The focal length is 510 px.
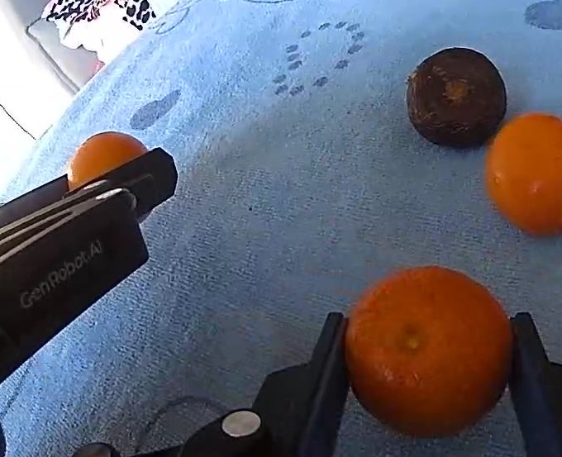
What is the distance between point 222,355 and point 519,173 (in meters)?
0.115

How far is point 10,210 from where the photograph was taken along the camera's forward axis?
0.559 ft

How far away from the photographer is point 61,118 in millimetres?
354

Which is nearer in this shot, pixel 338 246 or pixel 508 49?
pixel 338 246

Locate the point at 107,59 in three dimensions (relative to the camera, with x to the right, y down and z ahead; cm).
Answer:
(-51.6, -45.4, 133.4)

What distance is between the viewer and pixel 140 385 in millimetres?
179

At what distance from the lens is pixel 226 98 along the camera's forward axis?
279 mm

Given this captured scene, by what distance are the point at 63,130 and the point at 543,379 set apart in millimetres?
348

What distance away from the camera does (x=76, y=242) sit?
4.28 inches

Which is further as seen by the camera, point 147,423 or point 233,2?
point 233,2

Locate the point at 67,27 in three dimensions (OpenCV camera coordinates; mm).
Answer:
(-688, -578, 1376)

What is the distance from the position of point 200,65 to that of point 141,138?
0.066 m

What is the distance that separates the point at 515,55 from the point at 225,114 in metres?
0.153

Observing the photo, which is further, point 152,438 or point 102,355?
point 102,355

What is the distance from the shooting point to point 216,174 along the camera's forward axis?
23.7 cm

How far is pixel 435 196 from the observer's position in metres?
0.179

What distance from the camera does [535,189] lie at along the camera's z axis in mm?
138
